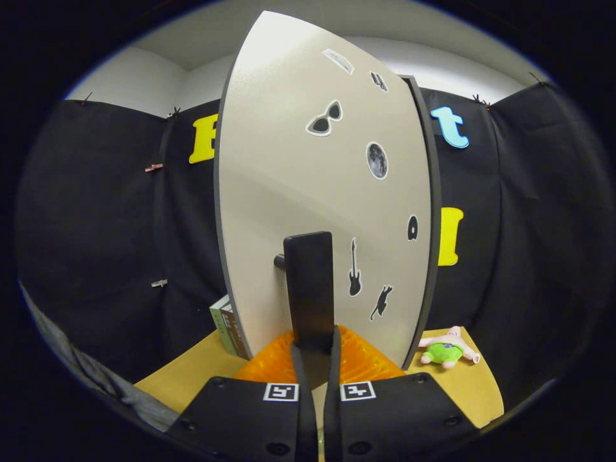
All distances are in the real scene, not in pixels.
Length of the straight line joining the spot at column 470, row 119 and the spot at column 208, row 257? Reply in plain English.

My estimate is 157.2 cm.

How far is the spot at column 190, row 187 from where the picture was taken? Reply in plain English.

Its depth is about 89.1 cm.

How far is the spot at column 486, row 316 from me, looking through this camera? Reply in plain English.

Close to 75.0 cm.

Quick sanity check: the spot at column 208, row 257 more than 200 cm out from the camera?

no

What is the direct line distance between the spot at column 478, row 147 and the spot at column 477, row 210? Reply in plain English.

About 38.4 cm, straight-line.

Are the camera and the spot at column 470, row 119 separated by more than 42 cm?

yes

